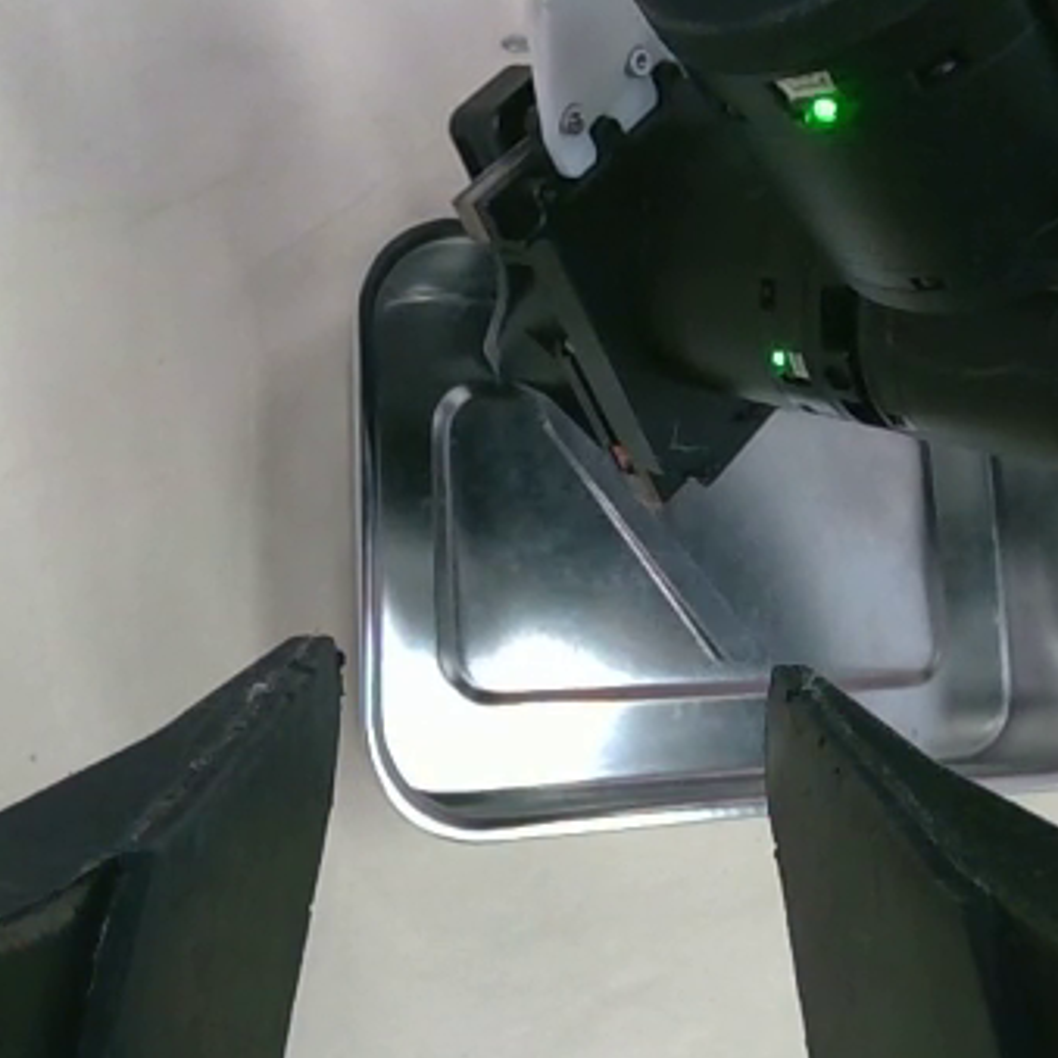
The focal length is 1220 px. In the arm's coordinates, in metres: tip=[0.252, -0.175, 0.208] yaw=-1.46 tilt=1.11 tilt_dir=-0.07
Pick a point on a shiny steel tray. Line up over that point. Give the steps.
Shiny steel tray: at (572, 641)
Spot straight below the gripper: (299, 728)
Error right in the picture: about 0.078 m
Error up in the picture: about 0.029 m
Picture right, in the arm's axes = (cos(yaw), sin(yaw)) = (cos(-1.46), sin(-1.46)) = (0.111, -0.994)
Picture up, in the arm's axes = (-sin(yaw), cos(yaw)) = (0.994, 0.111)
Move = error right * picture right + error up * picture up = 0.078 * (0.111, -0.994) + 0.029 * (0.994, 0.111) = (0.037, -0.074) m
Target = tip + move = (0.252, -0.175) + (0.037, -0.074) = (0.289, -0.249) m
Length of the move = sqrt(0.037^2 + (-0.074)^2) = 0.083 m
Lined up already (within 0.02 m)? 0.083 >= 0.02, so no
